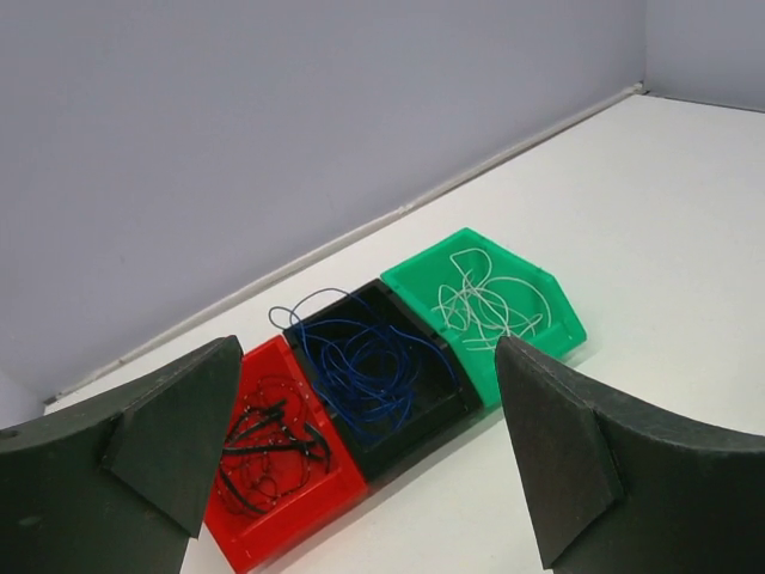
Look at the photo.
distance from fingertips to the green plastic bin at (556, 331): 315 mm
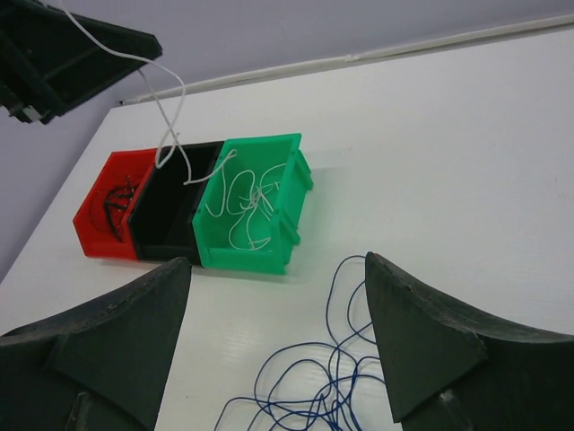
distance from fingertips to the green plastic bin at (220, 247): 352 mm
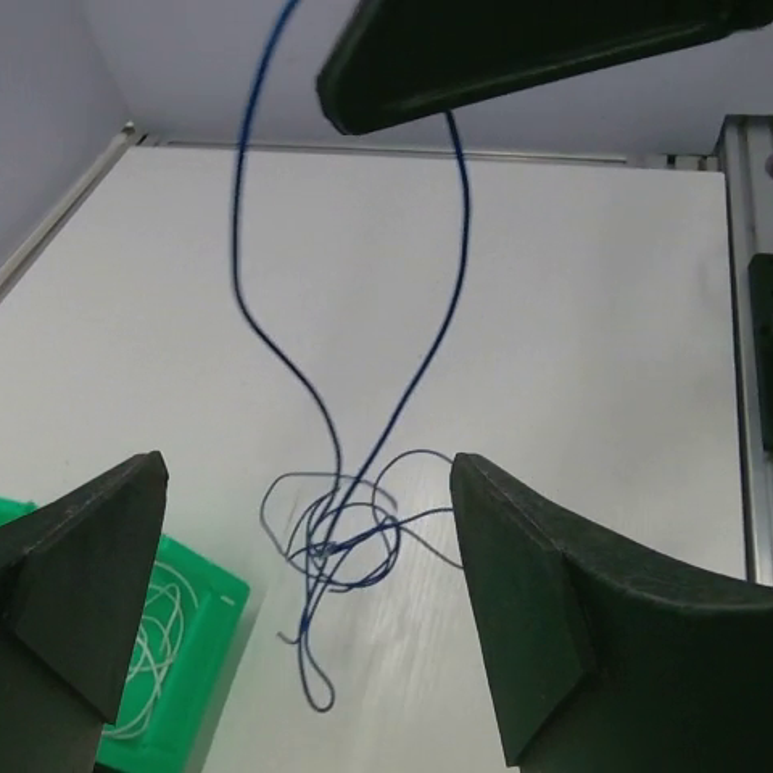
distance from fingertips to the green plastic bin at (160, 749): 276 mm
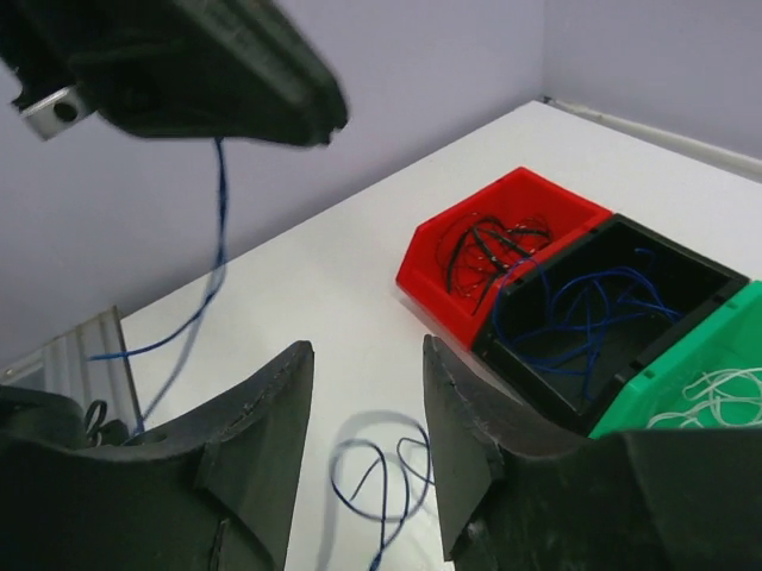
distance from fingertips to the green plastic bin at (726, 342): 328 mm
